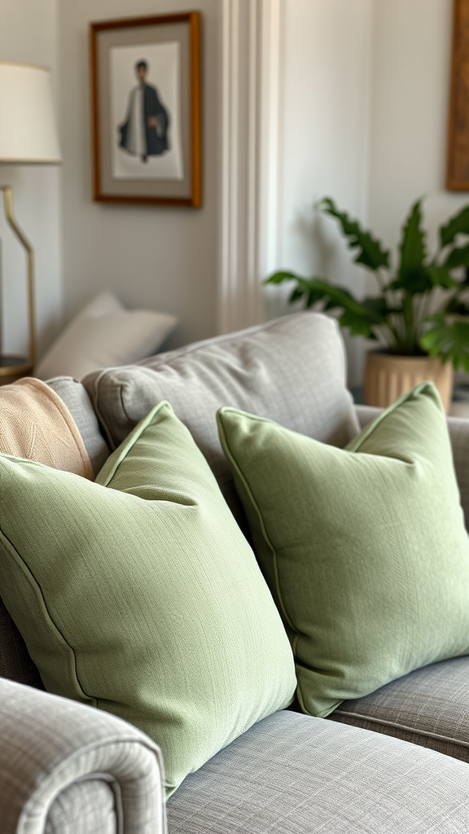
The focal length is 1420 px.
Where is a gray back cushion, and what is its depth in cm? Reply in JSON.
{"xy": [242, 380], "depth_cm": 279.9}
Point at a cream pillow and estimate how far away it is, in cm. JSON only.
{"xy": [104, 339], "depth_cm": 418.1}
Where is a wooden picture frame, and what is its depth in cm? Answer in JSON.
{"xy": [146, 110], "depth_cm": 429.5}
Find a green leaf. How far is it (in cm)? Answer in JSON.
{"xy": [413, 254], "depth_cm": 398.8}
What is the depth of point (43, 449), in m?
2.487
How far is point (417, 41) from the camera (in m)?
4.258
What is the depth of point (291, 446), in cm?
260.2
